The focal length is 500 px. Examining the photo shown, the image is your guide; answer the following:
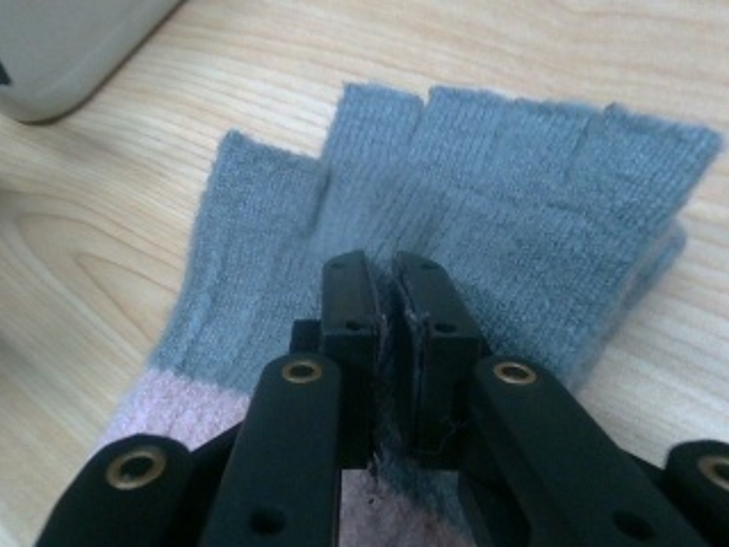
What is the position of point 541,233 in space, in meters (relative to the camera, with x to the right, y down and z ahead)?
(0.035, -0.008, 0.101)

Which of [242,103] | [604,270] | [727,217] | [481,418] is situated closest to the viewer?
[481,418]

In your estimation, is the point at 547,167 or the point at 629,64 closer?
the point at 547,167

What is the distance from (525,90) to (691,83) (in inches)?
2.07

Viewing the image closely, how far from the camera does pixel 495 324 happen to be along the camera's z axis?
0.099 m

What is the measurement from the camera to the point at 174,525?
0.153 feet

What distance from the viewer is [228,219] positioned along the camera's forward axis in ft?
0.464

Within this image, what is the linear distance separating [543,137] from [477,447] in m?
0.070

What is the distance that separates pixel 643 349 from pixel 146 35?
0.244 meters

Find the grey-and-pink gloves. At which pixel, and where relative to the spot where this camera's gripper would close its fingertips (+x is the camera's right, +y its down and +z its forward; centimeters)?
[484,194], offset (2.5, -2.3, -0.4)

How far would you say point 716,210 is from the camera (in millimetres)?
151

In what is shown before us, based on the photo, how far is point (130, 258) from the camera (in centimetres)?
17.4

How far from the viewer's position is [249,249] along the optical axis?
0.453 feet

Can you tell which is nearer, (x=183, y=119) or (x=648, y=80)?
(x=648, y=80)

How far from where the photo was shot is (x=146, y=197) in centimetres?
18.6

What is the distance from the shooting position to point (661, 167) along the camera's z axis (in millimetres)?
102

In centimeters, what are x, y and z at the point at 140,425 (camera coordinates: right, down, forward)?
(-6.3, 4.2, 13.3)

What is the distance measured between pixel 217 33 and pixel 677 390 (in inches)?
8.90
